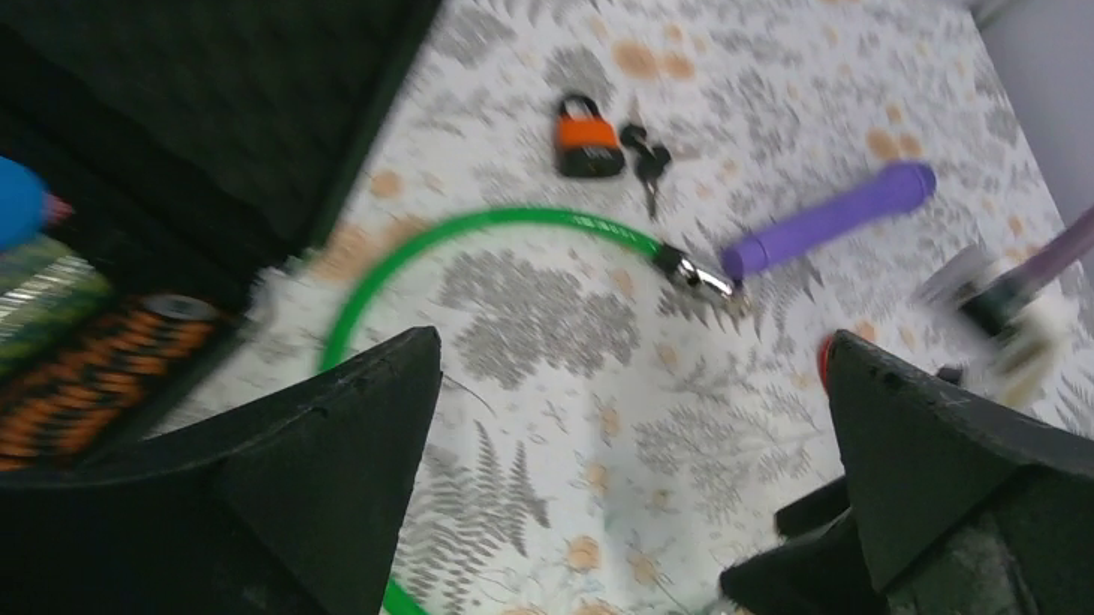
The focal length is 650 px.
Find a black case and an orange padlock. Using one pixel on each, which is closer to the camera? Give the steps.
Black case: pixel (217, 17), depth ~ 27.3 cm
Orange padlock: pixel (588, 151), depth ~ 44.7 cm
Depths: 27.3 < 44.7
Closer to the camera: black case
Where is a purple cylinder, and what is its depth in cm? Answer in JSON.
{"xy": [897, 192], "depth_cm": 54.6}
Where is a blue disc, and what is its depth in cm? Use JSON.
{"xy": [24, 195], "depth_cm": 30.0}
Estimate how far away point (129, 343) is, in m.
0.280
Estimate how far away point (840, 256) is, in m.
0.540
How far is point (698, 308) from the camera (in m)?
0.459
